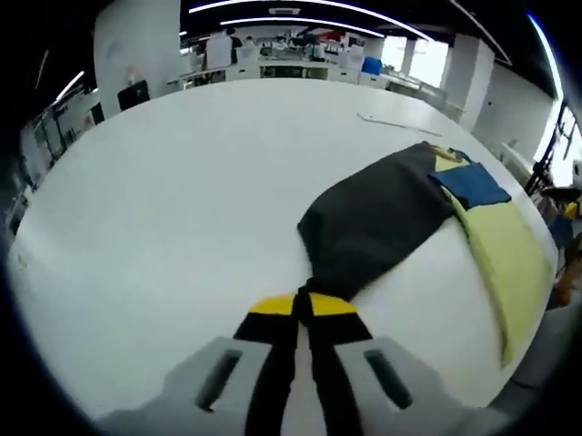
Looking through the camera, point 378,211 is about 197 mm away.
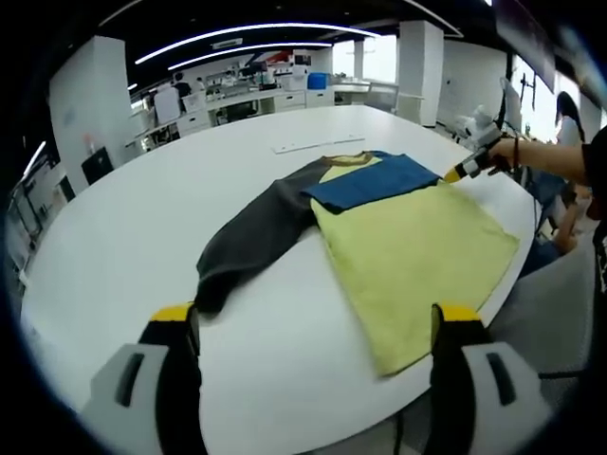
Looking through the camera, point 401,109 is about 3413 mm away.
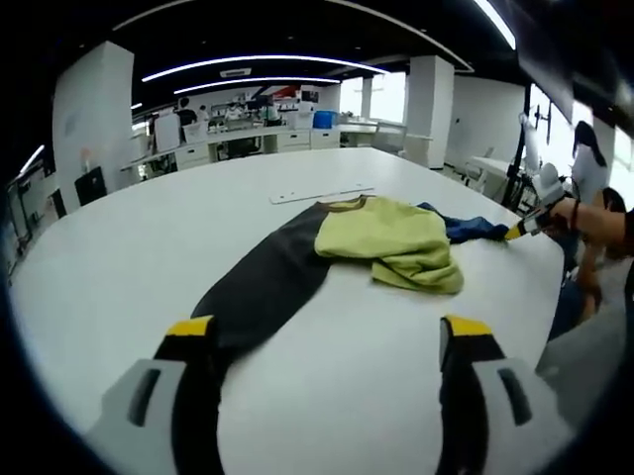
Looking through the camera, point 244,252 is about 329 mm away.
